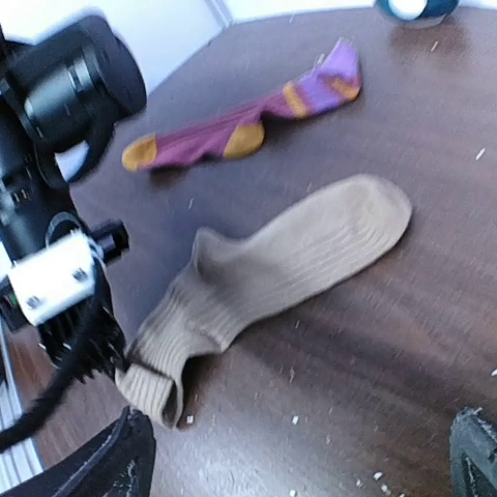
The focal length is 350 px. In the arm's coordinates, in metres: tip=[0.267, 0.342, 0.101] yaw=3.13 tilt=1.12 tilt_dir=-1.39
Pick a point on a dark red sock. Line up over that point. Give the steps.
Dark red sock: pixel (239, 129)
Spot straight below the gripper: (366, 451)
Gap right in the image ~ -0.083 m
Gap up in the image ~ 0.287 m
Image right, in the arm's axes = (cos(yaw), sin(yaw)) = (cos(3.13), sin(3.13)) = (-1.000, 0.012)
Image up, in the arm's axes = (-sin(yaw), cos(yaw)) = (-0.012, -1.000)
Move = gap right * image right + gap up * image up = -0.083 * (-1.000, 0.012) + 0.287 * (-0.012, -1.000) = (0.080, -0.288) m
Goal = tip + move = (0.267, 0.342) + (0.080, -0.288) = (0.347, 0.054) m
Distance to move = sqrt(0.080**2 + (-0.288)**2) = 0.299 m
Lined up already (within 0.02 m)? 0.299 >= 0.02, so no
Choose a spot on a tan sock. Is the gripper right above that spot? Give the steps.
Tan sock: pixel (279, 260)
Spot straight below the gripper: (366, 451)
Gap right in the image ~ -0.043 m
Gap up in the image ~ 0.125 m
Image right, in the arm's axes = (cos(yaw), sin(yaw)) = (cos(3.13), sin(3.13)) = (-1.000, 0.012)
Image up, in the arm's axes = (-sin(yaw), cos(yaw)) = (-0.012, -1.000)
Move = gap right * image right + gap up * image up = -0.043 * (-1.000, 0.012) + 0.125 * (-0.012, -1.000) = (0.041, -0.126) m
Goal = tip + move = (0.267, 0.342) + (0.041, -0.126) = (0.308, 0.216) m
Distance to move = sqrt(0.041**2 + (-0.126)**2) = 0.133 m
Lined up (within 0.02 m)? 0.133 >= 0.02, so no
